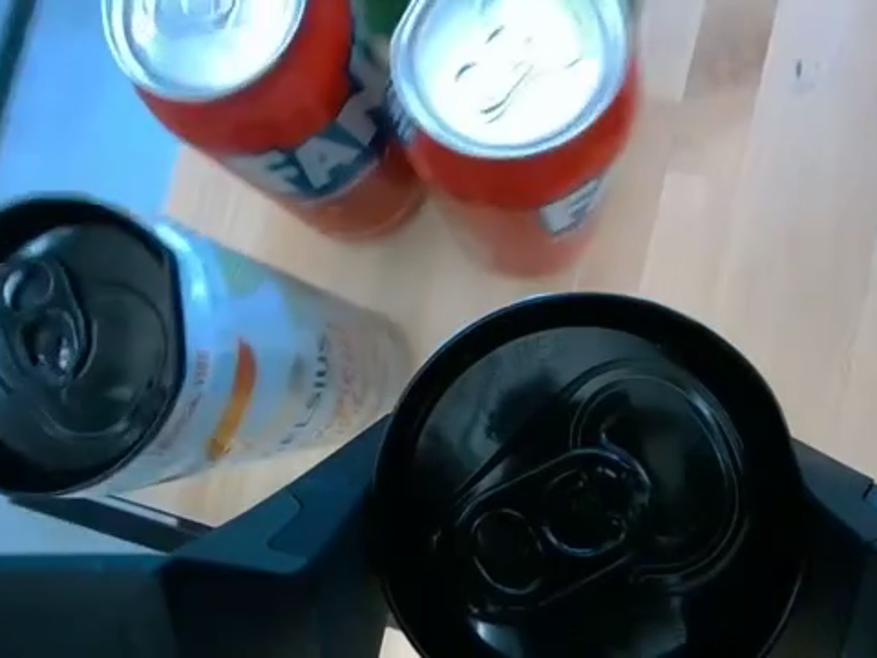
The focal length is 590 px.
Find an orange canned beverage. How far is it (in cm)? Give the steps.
Pixel: (514, 79)
Endpoints: (401, 137), (625, 137)
Apparent size = 625 - 401 = 224 px
Physical size ~ 5.9 cm
Distance = focal length * physical size / apparent size = 590 * 5.9 / 224 = 15.5 cm
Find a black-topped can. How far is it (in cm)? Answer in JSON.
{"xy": [128, 362], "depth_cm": 11.6}
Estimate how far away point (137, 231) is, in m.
0.120
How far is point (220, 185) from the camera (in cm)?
44.2
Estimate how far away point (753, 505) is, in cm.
7.7
